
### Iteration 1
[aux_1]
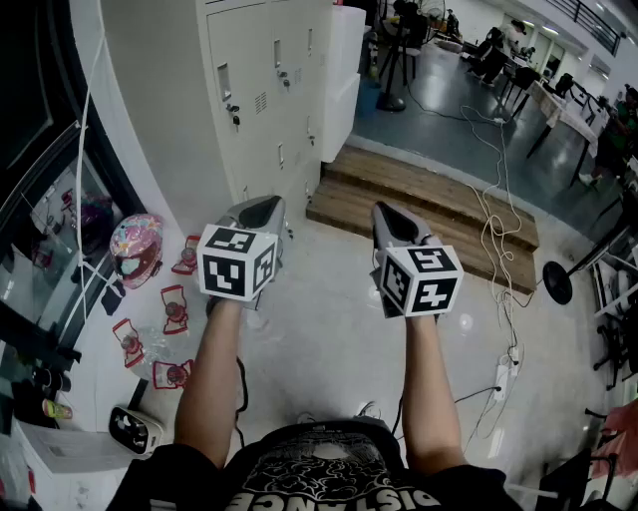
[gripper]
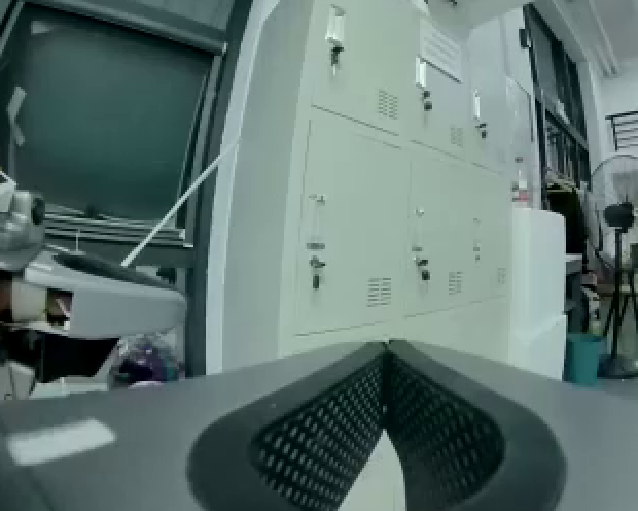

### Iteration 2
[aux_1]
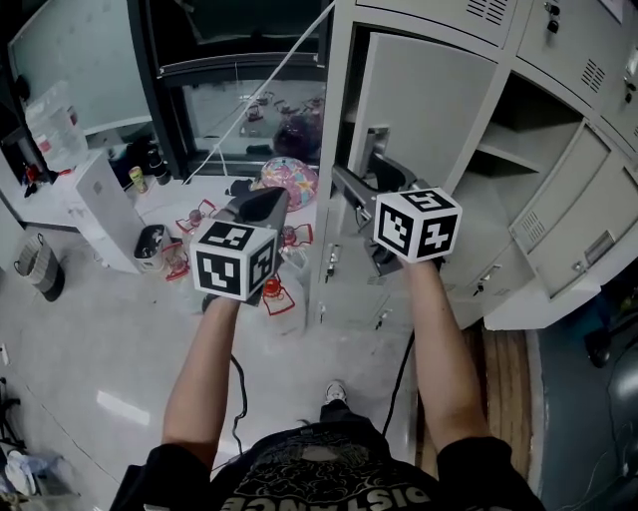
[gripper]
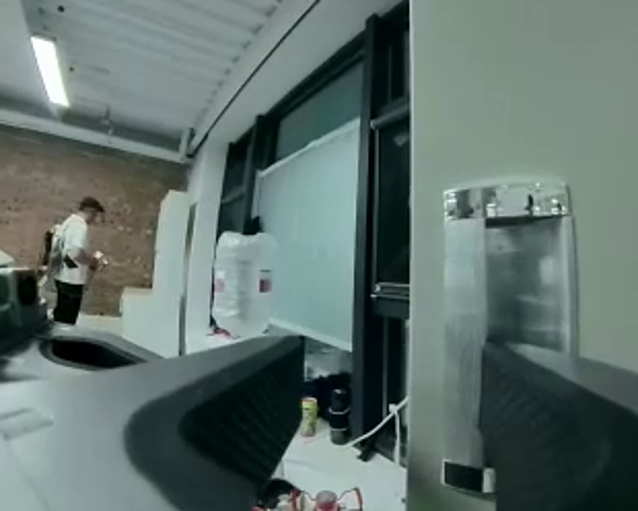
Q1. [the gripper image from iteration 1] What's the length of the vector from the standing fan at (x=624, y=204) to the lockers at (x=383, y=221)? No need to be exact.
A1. 1.88 m

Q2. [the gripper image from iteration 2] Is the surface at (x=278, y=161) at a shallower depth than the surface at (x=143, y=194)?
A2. Yes

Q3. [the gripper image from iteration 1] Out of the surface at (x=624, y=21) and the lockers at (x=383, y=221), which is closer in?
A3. The lockers at (x=383, y=221)

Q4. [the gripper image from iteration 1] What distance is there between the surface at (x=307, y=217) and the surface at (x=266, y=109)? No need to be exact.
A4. 0.33 m

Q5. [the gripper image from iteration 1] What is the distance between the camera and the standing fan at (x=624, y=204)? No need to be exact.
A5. 1.37 m

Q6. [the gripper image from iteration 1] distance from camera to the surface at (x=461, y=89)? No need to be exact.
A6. 0.84 m

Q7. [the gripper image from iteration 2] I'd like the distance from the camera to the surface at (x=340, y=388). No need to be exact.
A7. 1.52 m

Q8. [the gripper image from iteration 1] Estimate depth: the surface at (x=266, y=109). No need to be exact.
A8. 0.73 m

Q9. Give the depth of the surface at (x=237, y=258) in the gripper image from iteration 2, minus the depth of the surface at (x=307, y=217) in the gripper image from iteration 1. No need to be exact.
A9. 0.80 m

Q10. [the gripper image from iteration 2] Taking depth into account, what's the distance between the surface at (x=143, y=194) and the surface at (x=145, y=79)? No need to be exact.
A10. 1.71 m

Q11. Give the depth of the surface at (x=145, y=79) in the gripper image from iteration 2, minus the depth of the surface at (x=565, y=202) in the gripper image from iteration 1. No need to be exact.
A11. 0.76 m

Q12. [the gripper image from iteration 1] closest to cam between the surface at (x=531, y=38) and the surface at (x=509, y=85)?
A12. The surface at (x=509, y=85)

